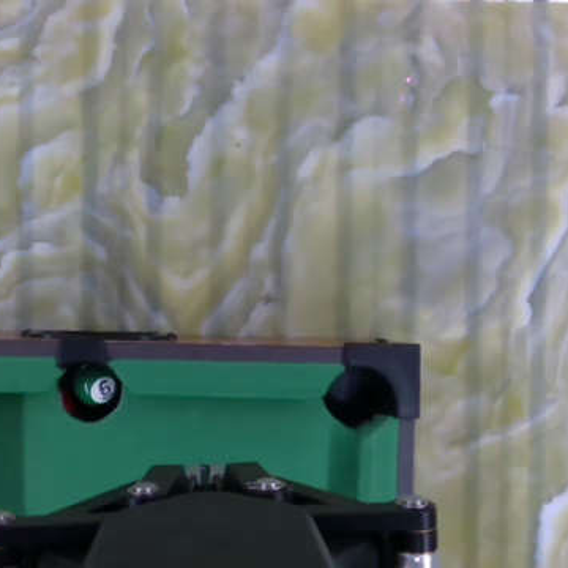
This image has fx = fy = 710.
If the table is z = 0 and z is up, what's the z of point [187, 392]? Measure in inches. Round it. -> 3 in.
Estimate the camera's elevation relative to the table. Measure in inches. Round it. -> 18 in.
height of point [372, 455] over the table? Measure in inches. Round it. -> 3 in.
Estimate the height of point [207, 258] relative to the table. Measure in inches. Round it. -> 0 in.
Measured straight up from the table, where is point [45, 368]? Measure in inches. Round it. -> 3 in.
